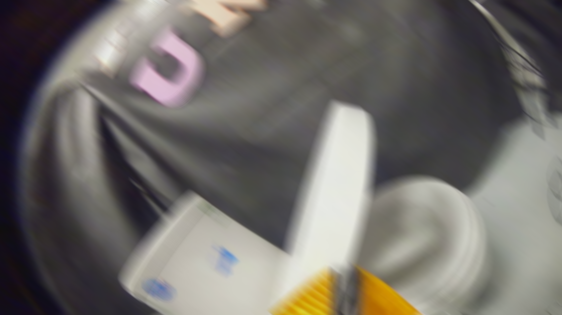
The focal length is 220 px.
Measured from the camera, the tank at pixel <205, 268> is 385 mm away.
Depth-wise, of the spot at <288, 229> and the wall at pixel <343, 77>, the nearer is the wall at pixel <343, 77>.
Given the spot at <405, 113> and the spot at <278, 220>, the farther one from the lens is the spot at <278, 220>.
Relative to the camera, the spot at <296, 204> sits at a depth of 854 mm.
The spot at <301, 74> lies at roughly 643 mm from the camera.
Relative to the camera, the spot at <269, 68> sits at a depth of 657 mm.
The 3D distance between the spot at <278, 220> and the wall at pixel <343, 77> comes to 700 mm.
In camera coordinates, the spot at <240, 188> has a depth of 870 mm.
